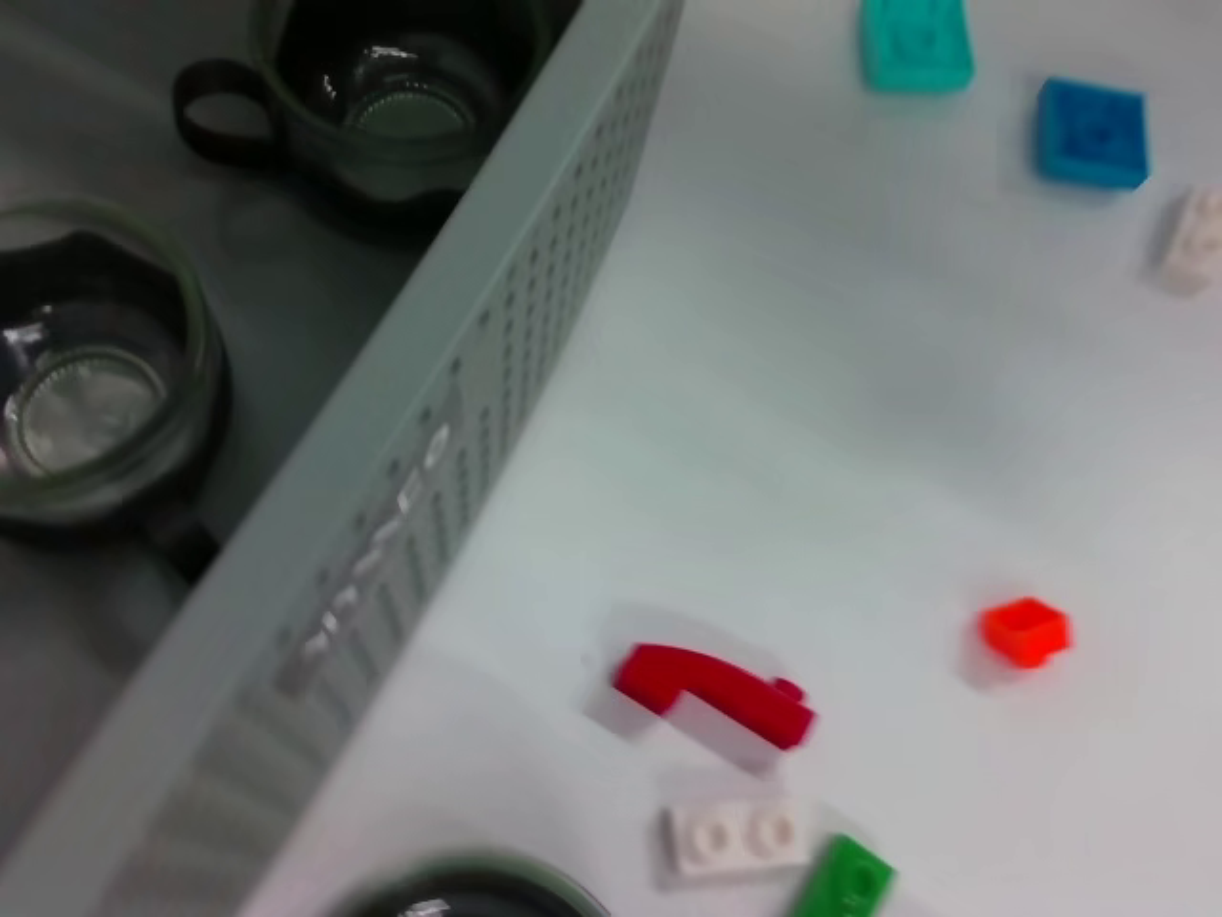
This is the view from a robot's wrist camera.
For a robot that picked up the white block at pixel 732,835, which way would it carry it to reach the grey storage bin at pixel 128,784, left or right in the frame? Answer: Left.
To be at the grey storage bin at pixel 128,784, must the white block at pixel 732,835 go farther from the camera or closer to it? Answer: Closer.
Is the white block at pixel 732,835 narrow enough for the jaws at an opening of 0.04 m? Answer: Yes.
